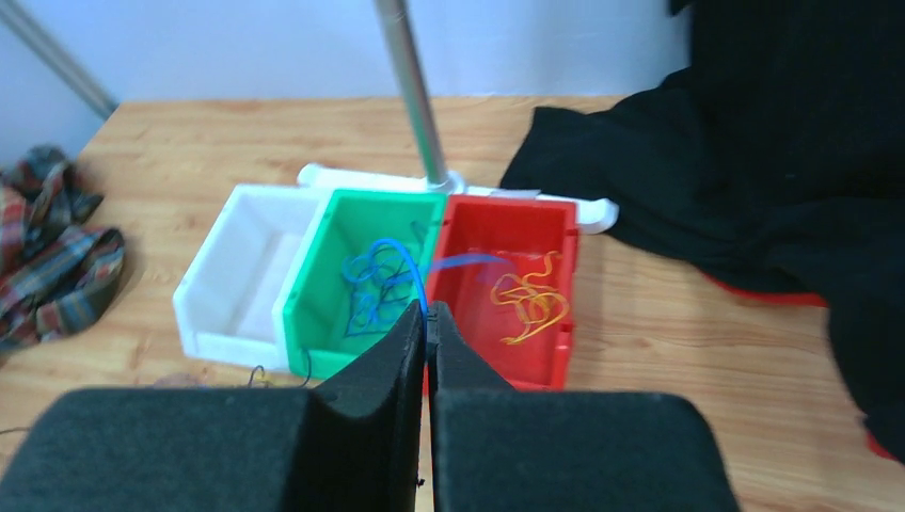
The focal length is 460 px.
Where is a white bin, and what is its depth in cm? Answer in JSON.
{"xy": [231, 293], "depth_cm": 49.1}
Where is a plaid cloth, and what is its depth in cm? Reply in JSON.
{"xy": [61, 256], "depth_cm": 52.8}
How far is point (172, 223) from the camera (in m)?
0.601
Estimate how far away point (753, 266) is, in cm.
35.6
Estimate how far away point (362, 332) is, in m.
0.457
